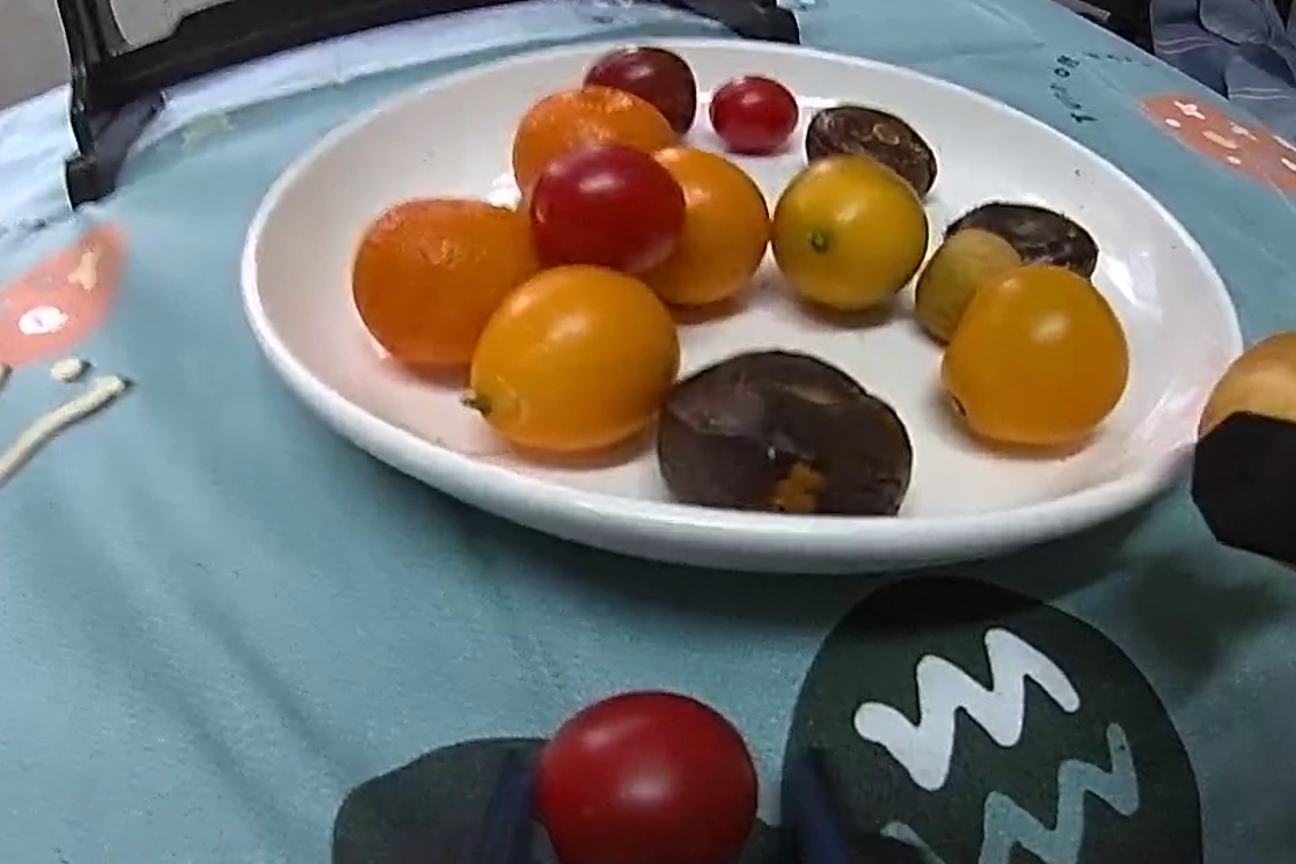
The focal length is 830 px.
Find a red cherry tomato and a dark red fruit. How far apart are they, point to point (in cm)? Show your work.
Red cherry tomato: pixel (646, 783), depth ≈ 10.5 cm
Dark red fruit: pixel (654, 73), depth ≈ 23.5 cm
Difference across the image ≈ 18.4 cm
Depth difference = 23.5 - 10.5 = 13.0 cm
Straight-line distance = √(difference across the image² + depth difference²) = √(18.4² + 13.0²) = 22.5 cm
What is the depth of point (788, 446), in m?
0.122
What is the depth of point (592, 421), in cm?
14.6
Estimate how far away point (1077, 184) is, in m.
0.228
